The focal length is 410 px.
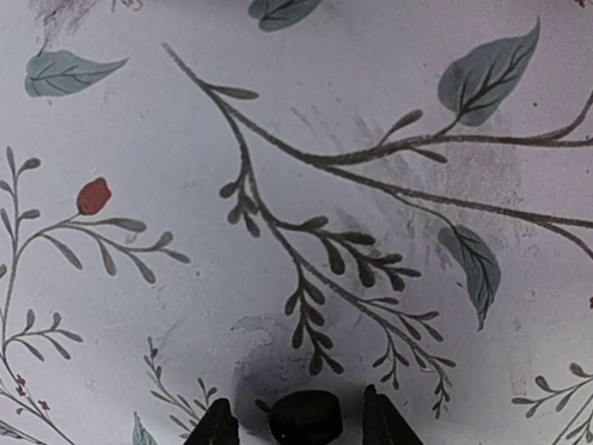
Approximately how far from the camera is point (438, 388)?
0.09 meters

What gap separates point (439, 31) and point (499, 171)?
3.3 cm

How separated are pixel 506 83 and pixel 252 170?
0.06 meters

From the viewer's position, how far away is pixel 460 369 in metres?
0.09

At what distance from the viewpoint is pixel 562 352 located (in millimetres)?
89

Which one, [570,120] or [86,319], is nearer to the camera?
[570,120]

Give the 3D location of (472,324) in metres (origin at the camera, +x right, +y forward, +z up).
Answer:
(0.042, 0.089, -0.025)

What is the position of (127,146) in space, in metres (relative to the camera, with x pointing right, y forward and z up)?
(-0.039, 0.088, 0.017)

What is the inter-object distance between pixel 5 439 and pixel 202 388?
0.325 feet

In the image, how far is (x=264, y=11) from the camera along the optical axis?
80 mm

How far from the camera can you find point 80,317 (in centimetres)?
9.9

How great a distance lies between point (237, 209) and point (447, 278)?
1.95 inches

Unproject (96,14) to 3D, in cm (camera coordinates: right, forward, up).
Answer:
(-4.9, 8.2, 5.0)

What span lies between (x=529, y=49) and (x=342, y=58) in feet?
0.14

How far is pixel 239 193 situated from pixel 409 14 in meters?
0.05

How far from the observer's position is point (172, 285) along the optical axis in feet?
0.31

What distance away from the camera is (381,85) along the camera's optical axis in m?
0.08

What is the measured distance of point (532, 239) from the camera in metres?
0.08

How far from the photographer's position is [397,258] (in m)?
0.09
